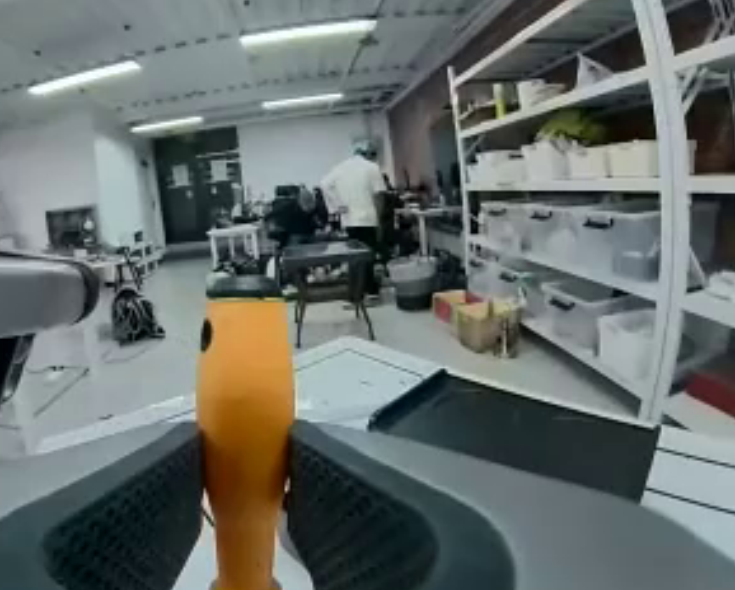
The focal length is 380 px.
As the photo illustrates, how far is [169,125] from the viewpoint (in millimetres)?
4207

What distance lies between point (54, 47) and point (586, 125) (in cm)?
441.7

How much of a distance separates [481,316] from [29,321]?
8.934ft

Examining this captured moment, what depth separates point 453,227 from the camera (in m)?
4.339

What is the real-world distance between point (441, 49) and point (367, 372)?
15.733 ft

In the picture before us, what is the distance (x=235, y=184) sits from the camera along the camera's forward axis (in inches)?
189.50

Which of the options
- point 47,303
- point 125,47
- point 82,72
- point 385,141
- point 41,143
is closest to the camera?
point 47,303

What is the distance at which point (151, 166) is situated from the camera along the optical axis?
4.510 meters

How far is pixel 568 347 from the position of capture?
2.119 metres

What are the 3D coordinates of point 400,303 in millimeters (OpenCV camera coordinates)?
(288, 79, 3469)

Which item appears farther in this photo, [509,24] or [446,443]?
[509,24]

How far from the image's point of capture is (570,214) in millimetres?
1918

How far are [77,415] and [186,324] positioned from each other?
1.543 metres

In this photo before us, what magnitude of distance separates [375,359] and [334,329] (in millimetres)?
2369

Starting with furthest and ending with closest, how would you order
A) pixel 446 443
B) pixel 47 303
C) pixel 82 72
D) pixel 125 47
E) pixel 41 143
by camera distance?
pixel 41 143
pixel 125 47
pixel 82 72
pixel 446 443
pixel 47 303

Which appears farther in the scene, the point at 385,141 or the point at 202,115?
the point at 385,141

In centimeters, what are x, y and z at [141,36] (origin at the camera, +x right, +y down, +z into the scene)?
(-209.6, -253.9, 276.9)

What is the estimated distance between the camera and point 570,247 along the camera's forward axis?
6.677ft

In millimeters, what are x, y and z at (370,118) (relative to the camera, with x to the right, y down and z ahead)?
(127, -2437, 5102)

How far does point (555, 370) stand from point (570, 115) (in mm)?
1430

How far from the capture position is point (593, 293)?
2.172 meters

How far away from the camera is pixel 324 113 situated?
16.123ft

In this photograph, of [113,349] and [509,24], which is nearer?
[113,349]
